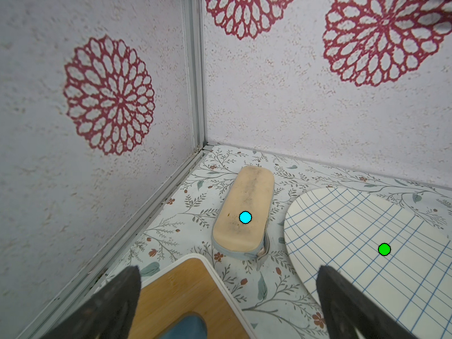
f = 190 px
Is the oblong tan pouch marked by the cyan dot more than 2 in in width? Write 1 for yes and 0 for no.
1
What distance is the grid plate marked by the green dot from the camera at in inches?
About 11.1 in
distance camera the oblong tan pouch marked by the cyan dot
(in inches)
About 10.8 in
